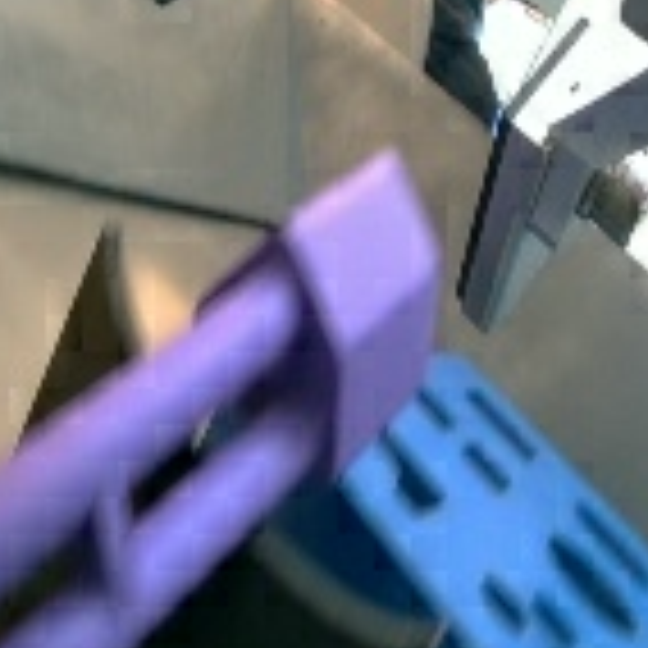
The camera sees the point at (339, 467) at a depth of 7 in.
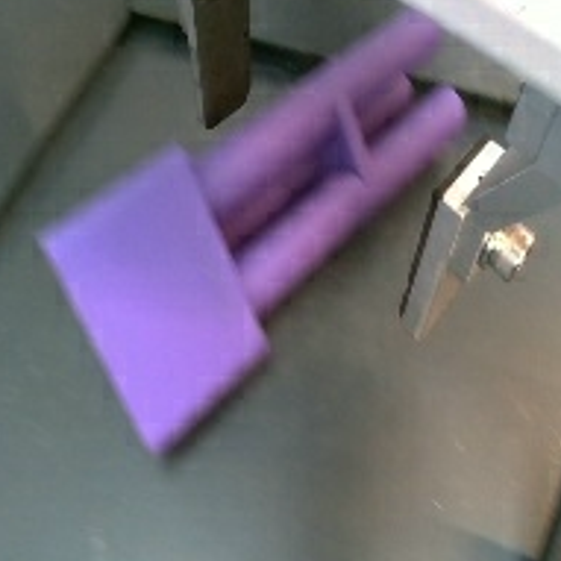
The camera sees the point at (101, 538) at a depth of 5 in.
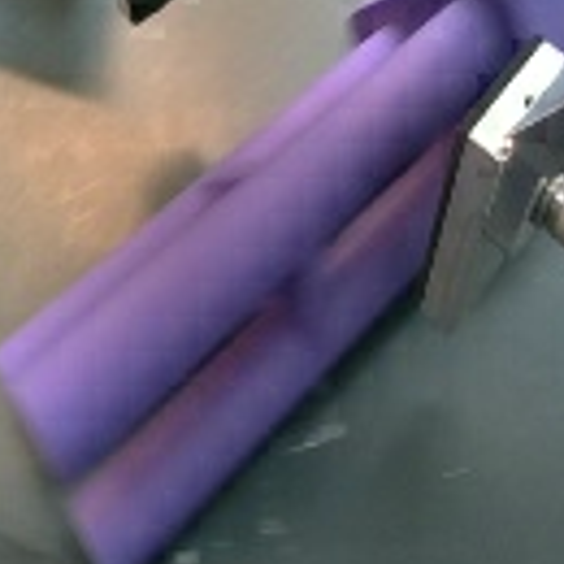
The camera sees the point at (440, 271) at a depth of 5 in.
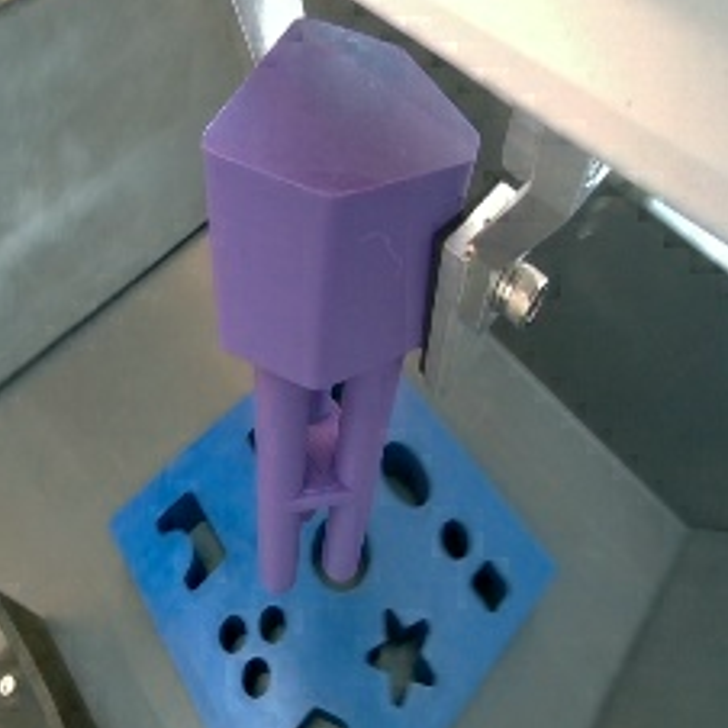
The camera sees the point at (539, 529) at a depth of 17 in.
